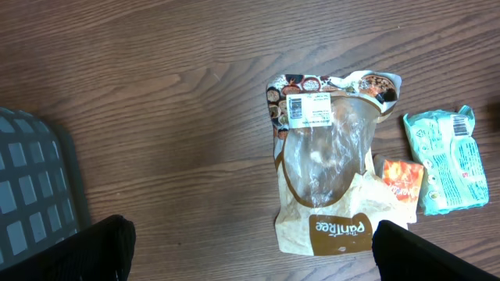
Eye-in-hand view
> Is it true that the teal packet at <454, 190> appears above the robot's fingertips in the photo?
Yes.
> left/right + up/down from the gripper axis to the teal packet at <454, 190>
Move 24 centimeters to the right and 11 centimeters down.
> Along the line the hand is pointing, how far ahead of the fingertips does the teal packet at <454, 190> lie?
That'd be 16 centimeters.
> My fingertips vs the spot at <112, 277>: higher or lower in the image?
The fingertips are higher in the image.
